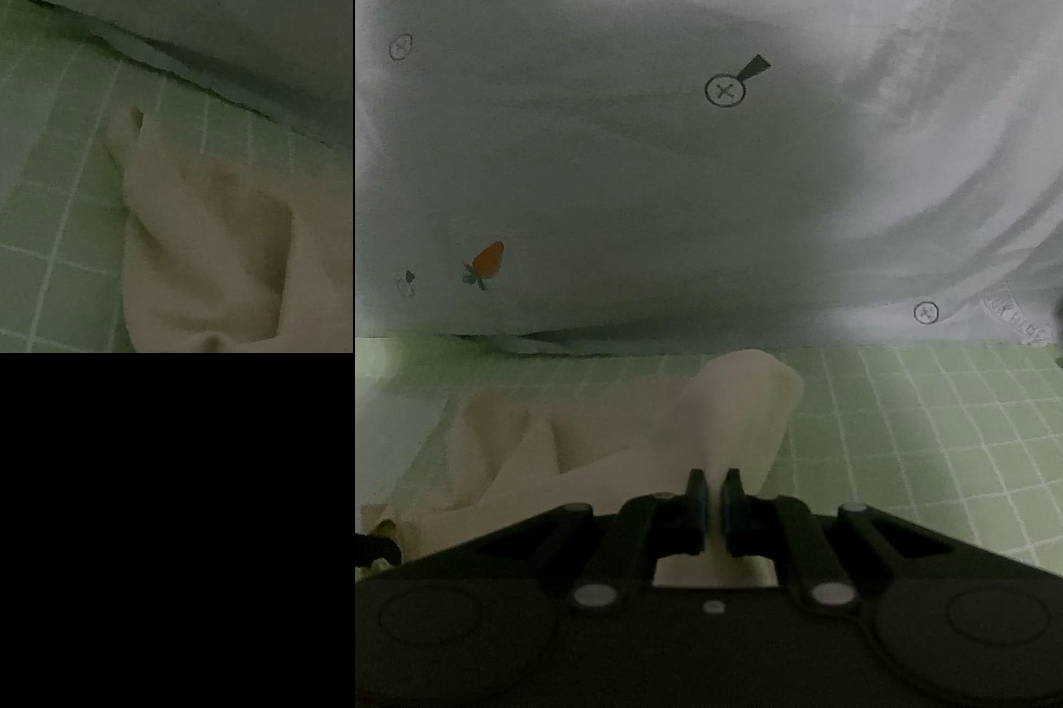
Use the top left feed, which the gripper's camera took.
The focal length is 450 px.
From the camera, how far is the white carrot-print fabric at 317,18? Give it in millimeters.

301

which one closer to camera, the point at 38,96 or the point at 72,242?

point at 72,242

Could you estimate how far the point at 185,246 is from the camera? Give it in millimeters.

221

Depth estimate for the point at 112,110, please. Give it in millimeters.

298

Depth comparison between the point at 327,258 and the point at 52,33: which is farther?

point at 52,33

